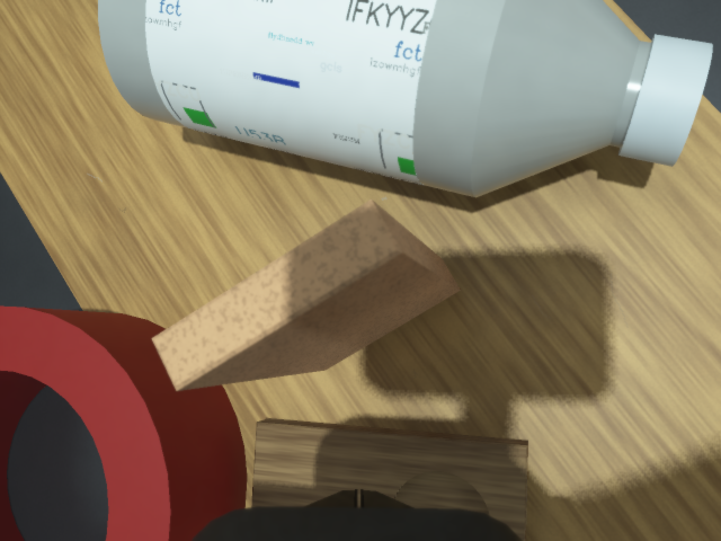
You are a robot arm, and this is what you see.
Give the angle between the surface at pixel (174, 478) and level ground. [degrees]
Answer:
89
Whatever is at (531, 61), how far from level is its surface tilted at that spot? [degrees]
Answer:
38
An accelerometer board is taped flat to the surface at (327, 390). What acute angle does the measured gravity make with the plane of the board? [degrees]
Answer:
90
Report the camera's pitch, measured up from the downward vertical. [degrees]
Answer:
16
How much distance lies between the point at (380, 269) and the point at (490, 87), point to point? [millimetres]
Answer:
55
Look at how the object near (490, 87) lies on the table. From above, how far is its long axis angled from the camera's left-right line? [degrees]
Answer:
17
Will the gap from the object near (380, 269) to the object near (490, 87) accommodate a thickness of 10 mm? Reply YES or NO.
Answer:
YES
